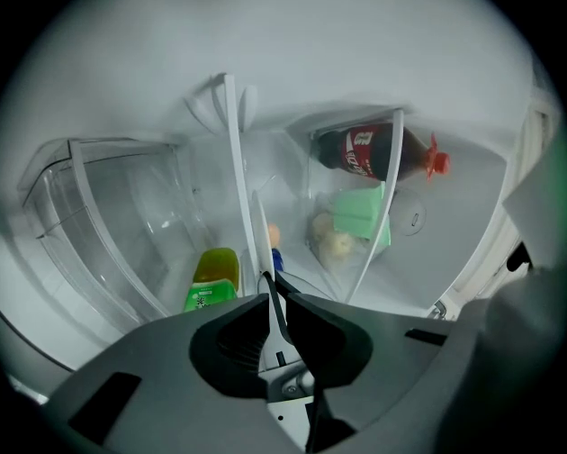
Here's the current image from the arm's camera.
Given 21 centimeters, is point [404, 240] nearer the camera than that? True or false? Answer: False
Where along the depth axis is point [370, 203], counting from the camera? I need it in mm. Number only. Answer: 204
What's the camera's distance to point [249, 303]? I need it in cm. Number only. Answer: 8.3
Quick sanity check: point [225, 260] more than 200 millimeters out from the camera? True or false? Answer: True
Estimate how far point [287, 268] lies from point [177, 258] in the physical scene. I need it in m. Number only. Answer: 0.371
